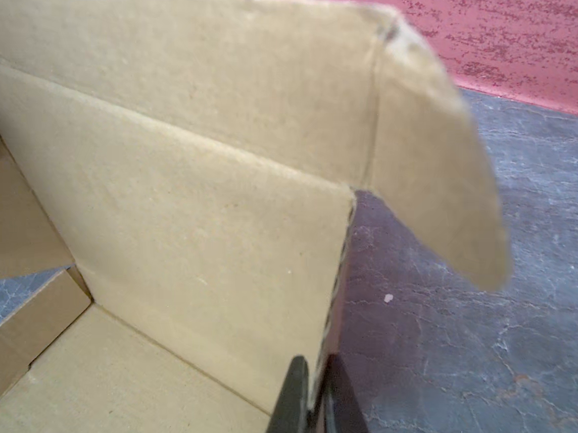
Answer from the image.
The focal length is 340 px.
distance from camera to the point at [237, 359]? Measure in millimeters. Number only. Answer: 188
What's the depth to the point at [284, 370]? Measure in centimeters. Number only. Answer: 16.2
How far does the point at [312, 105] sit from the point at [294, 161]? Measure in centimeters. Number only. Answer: 1.6
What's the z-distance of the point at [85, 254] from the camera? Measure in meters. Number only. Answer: 0.219
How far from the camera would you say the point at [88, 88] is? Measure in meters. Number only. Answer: 0.107
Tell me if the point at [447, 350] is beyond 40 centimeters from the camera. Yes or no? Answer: no
